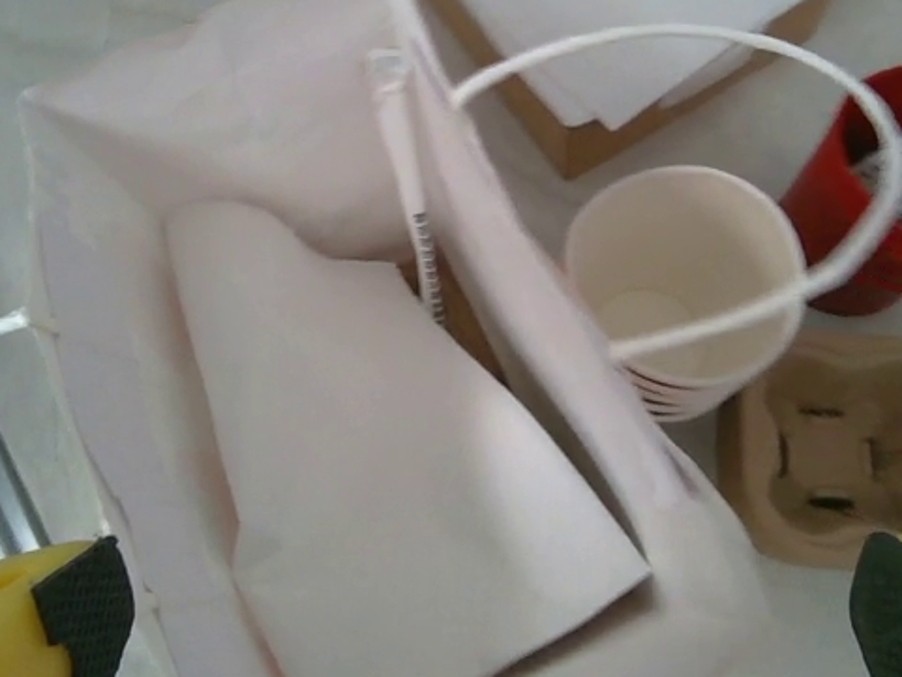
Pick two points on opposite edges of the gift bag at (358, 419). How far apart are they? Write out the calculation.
True size ~ 12.5 cm
Endpoints: (115, 528), (587, 318)
Size in pixels = sqrt((587 - 115)**2 + (528 - 318)**2) = 517 px
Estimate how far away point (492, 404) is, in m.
0.301
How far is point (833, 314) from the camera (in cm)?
44.0
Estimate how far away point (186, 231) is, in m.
0.285
